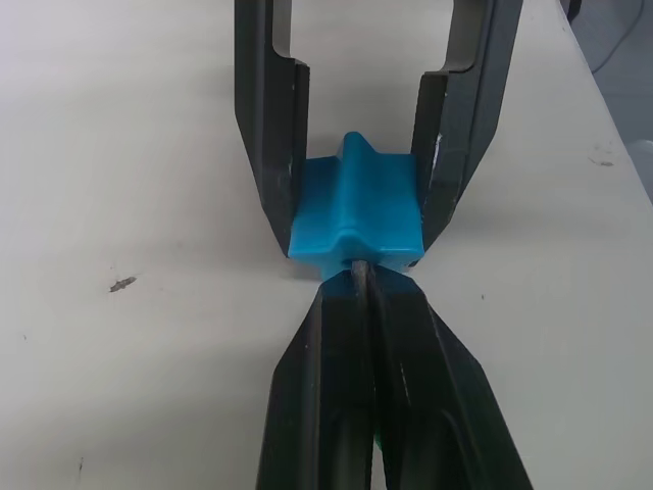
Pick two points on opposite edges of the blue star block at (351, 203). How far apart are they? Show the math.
Real size ≈ 3.0 cm
Edges: (345, 136), (357, 258)
Size in pixels = sqrt((357 - 345)^2 + (258 - 136)^2) = 123 px
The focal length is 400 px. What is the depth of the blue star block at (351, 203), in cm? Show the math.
Distance from the camera = focal length * real size / size in pixels = 400 * 3.0 / 123 = 9.8 cm
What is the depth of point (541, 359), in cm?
10.6
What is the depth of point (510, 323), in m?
0.110
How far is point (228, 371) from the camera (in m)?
0.103
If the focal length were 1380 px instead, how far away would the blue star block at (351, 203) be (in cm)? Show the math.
Distance from the camera = focal length * real size / size in pixels = 1380 * 3.0 / 123 = 33.7 cm
